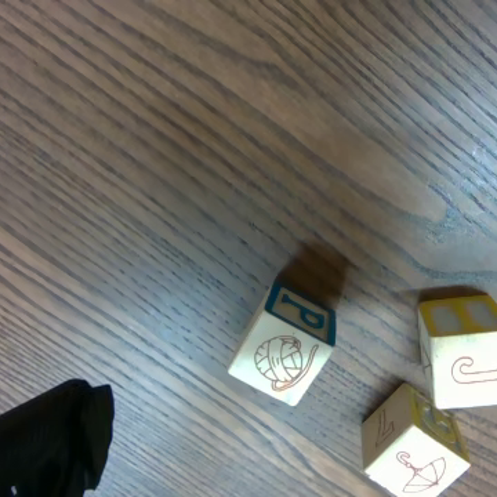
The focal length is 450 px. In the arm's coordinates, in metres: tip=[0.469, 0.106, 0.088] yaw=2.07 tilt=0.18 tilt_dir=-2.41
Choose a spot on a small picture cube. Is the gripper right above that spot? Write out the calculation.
Small picture cube: at (289, 343)
Where the gripper would land: (323, 268)
Error right in the picture ~ -0.011 m
Error up in the picture ~ -0.019 m
Picture right, in the arm's axes = (cos(yaw), sin(yaw)) = (cos(2.07), sin(2.07)) = (-0.479, 0.878)
Picture up, in the arm's axes = (-sin(yaw), cos(yaw)) = (-0.878, -0.479)
Move = error right * picture right + error up * picture up = -0.011 * (-0.479, 0.878) + (-0.019) * (-0.878, -0.479) = (0.022, -0.001) m
Goal = tip + move = (0.469, 0.106) + (0.022, -0.001) = (0.491, 0.105) m
Length of the move = sqrt(0.022**2 + (-0.001)**2) = 0.022 m
Lined up (within 0.02 m)? 0.022 >= 0.02, so no
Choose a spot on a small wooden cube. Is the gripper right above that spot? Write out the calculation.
Small wooden cube: at (467, 329)
Where the gripper would land: (323, 268)
Error right in the picture ~ 0.052 m
Error up in the picture ~ -0.013 m
Picture right, in the arm's axes = (cos(yaw), sin(yaw)) = (cos(2.07), sin(2.07)) = (-0.479, 0.878)
Picture up, in the arm's axes = (-sin(yaw), cos(yaw)) = (-0.878, -0.479)
Move = error right * picture right + error up * picture up = 0.052 * (-0.479, 0.878) + (-0.013) * (-0.878, -0.479) = (-0.013, 0.052) m
Goal = tip + move = (0.469, 0.106) + (-0.013, 0.052) = (0.456, 0.158) m
Length of the move = sqrt((-0.013)**2 + 0.052**2) = 0.054 m
Lined up (within 0.02 m)? 0.054 >= 0.02, so no
